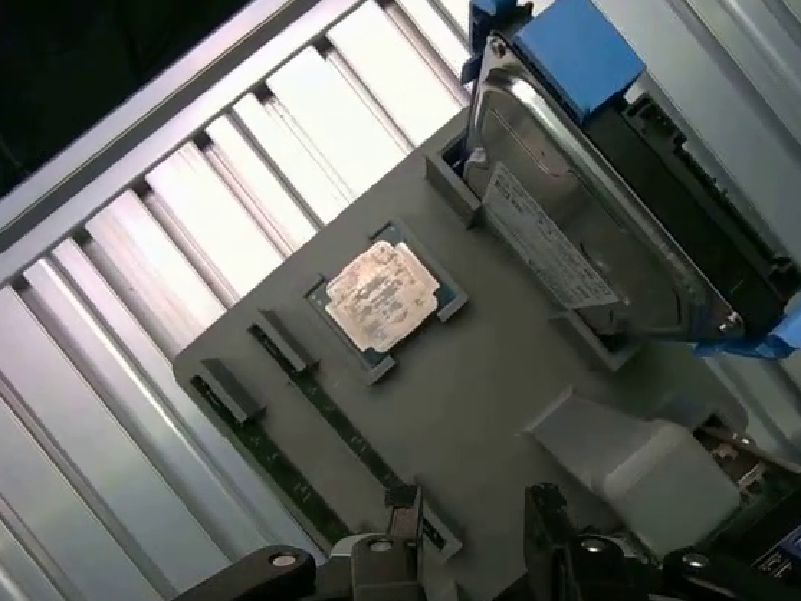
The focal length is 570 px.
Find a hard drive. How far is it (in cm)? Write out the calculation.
Pixel: (601, 203)
Edge pixels: (483, 62), (725, 340)
Size in the image = sqrt((725 - 483)^2 + (340 - 62)^2) = 369 px
Real size: about 9.8 cm
Depth = focal length * real size / size in the image = 570 * 9.8 / 369 = 15.1 cm
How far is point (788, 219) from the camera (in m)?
0.291
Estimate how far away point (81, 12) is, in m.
1.056
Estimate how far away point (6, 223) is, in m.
0.288
